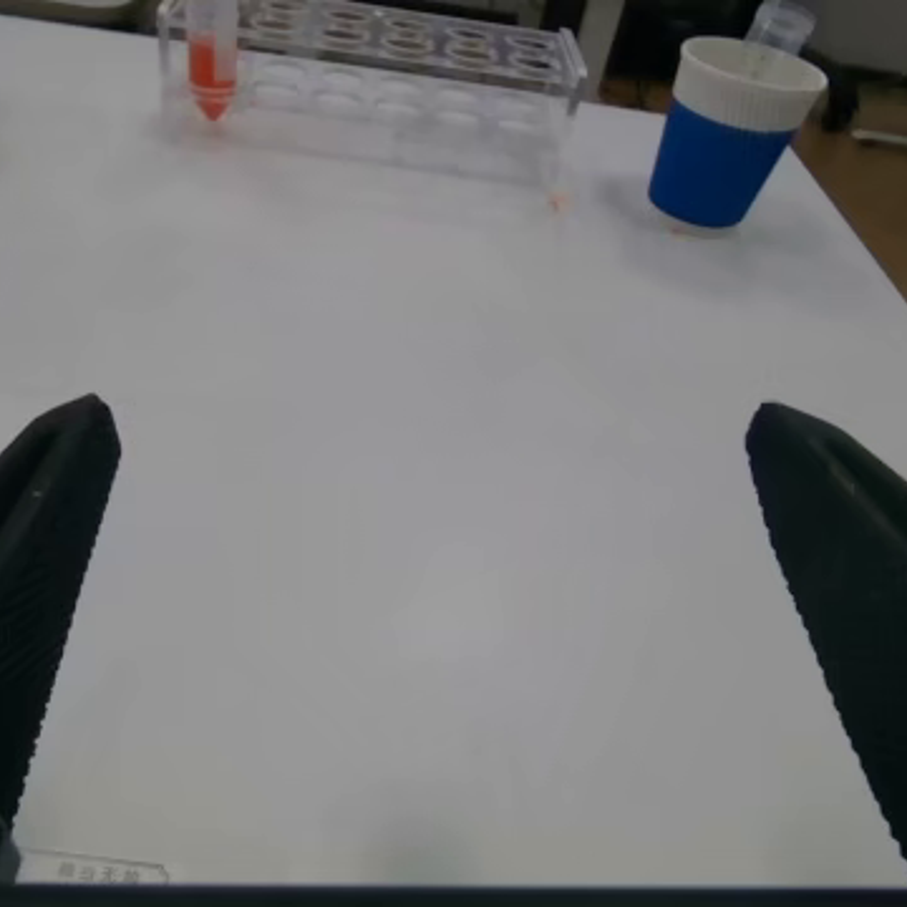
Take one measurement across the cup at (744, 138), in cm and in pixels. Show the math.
Real size ≈ 6.6 cm
Edges: (666, 120), (787, 148)
Apparent size = √((787 - 666)² + (148 - 120)²) = 124 px
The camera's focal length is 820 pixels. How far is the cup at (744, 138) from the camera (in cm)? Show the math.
Distance from the camera = focal length · real size / apparent size = 820 · 6.6 / 124 = 43.6 cm
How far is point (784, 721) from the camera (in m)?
0.260
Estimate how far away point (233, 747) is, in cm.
23.2
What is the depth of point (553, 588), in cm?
28.6
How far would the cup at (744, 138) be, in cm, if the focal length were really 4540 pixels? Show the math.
Distance from the camera = focal length · real size / apparent size = 4540 · 6.6 / 124 = 241.6 cm
